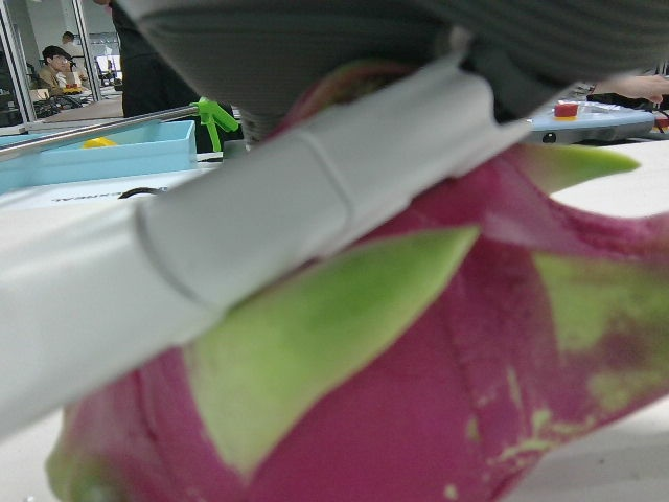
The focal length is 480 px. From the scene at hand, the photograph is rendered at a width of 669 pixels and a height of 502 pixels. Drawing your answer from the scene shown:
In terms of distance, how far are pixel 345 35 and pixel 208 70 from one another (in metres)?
0.026

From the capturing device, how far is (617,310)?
8.3cm

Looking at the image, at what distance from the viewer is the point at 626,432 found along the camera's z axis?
151 mm

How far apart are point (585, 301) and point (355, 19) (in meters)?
0.060

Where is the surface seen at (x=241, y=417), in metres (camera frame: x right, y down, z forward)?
(-0.013, 0.024, 0.069)

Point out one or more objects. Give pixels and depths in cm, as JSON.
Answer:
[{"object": "dragon fruit", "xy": [439, 397], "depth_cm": 7.6}]

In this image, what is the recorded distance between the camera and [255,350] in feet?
0.220

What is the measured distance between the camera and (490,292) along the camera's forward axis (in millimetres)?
81

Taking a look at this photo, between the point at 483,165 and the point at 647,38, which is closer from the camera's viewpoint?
the point at 647,38

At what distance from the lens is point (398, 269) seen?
0.072m

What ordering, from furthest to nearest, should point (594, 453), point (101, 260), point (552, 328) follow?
point (594, 453)
point (552, 328)
point (101, 260)

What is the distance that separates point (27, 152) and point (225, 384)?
642mm

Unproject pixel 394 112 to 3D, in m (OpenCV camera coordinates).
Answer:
(0.008, -0.019, 0.068)

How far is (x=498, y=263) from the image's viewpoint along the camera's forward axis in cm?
8.1

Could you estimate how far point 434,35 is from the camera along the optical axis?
74 mm

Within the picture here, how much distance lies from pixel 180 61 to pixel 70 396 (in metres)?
0.056

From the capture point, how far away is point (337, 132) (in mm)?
66

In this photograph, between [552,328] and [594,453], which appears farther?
[594,453]
